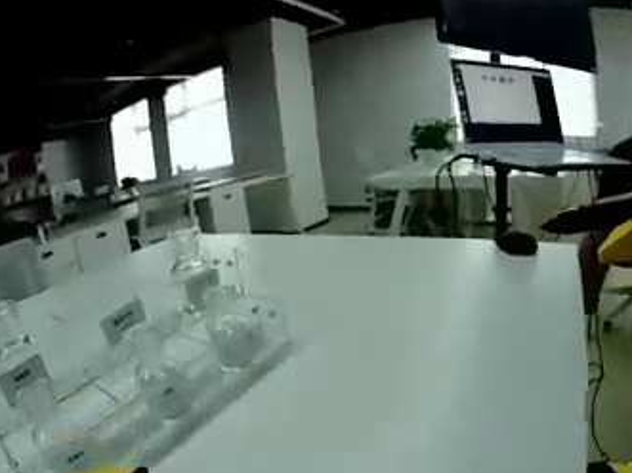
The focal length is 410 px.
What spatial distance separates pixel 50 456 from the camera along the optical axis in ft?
0.762

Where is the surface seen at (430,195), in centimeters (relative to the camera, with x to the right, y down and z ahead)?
(72.0, -26.8, 248.4)

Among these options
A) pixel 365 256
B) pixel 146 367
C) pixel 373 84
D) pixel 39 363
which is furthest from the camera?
pixel 373 84

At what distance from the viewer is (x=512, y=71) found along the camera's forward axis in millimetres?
946

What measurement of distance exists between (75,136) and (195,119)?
228.4 centimetres

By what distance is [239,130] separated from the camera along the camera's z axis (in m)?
4.756

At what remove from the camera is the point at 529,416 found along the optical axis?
27.7cm

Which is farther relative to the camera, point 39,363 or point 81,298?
point 81,298

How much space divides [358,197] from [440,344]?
5287 millimetres

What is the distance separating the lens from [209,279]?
0.444 metres

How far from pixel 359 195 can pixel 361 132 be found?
884mm

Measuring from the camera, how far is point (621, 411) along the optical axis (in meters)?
1.094

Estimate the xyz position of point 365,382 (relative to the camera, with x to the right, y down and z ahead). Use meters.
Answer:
(0.047, 0.143, 0.377)

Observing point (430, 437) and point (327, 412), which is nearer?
point (430, 437)

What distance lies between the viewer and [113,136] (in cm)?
655.1

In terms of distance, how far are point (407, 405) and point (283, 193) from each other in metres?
4.286

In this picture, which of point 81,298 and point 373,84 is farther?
point 373,84

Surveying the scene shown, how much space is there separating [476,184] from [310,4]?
329.1 cm

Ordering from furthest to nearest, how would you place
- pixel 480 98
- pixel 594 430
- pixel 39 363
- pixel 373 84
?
pixel 373 84
pixel 594 430
pixel 480 98
pixel 39 363

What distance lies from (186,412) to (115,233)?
243.2 centimetres

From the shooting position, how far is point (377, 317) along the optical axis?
1.706 ft

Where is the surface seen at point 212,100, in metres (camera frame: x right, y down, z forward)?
(-1.572, -2.041, 5.678)

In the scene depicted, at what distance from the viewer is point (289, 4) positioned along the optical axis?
414.1 centimetres
